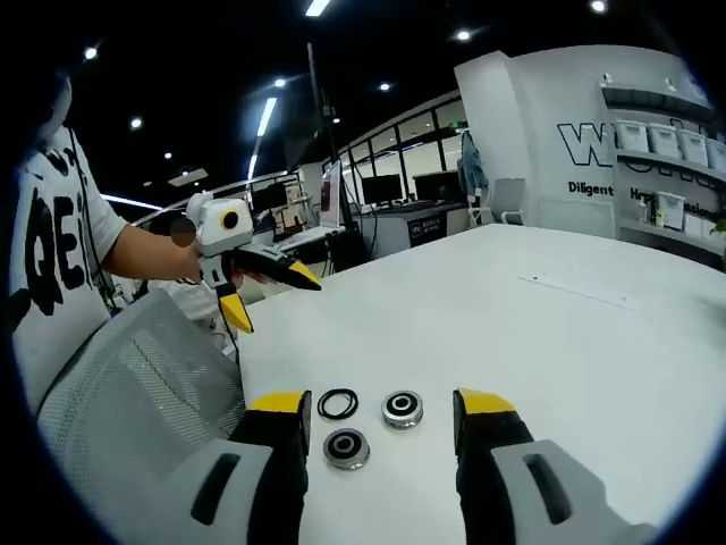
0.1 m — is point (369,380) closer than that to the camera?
no
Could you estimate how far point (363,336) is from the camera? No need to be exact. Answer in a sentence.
The camera is 0.4 m from point (363,336).
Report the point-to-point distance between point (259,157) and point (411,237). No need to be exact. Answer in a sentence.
The distance is about 4.0 m.
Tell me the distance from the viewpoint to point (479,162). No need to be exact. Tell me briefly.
Looks like 2.2 m.
